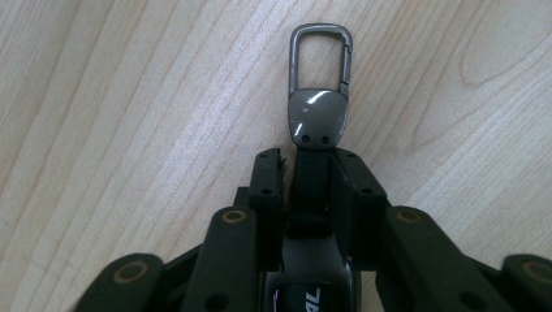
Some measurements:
Tell me how far into the scene point 324,29 sits, measured from the camera. I need it in millimeters. Number only.
Answer: 97
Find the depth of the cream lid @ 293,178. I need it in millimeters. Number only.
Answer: No cream lid in view
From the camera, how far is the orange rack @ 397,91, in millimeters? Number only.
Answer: Can't see any orange rack
Quick sanity check: the fob @ 318,122 more than 40 mm out from the camera?
Answer: Yes
